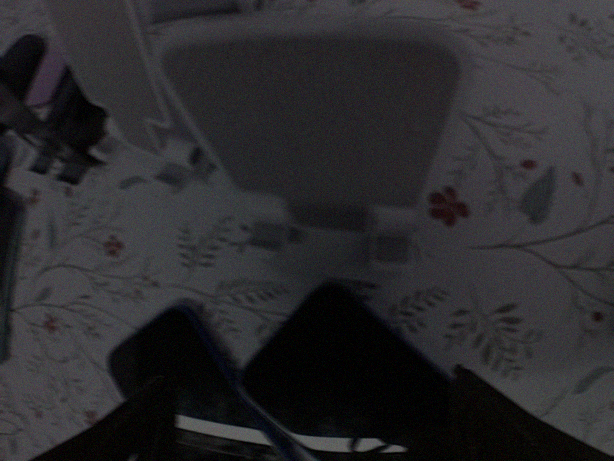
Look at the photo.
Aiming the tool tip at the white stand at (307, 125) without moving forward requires 0.002 meters to the left and 0.078 meters up.
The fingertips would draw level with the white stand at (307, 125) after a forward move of 0.012 meters.
